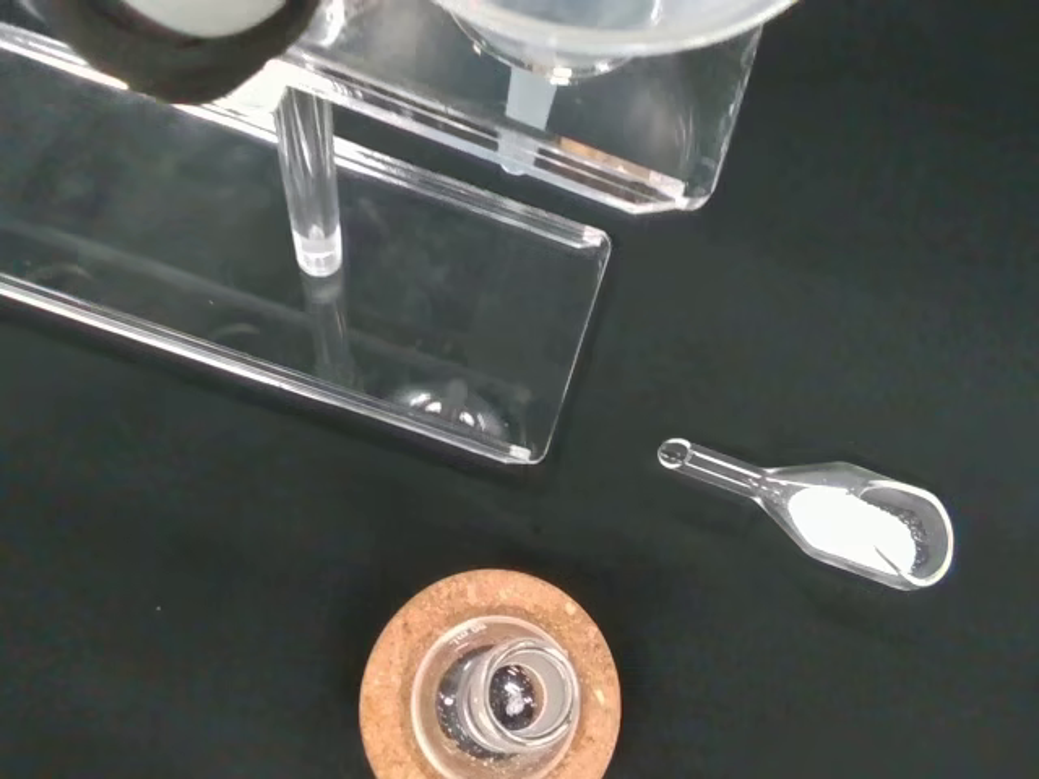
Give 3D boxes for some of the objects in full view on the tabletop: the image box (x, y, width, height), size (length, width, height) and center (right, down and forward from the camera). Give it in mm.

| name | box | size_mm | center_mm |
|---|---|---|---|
| glass scoop | [657, 438, 296, 153] | [103, 32, 16] | [101, 40, 348] |

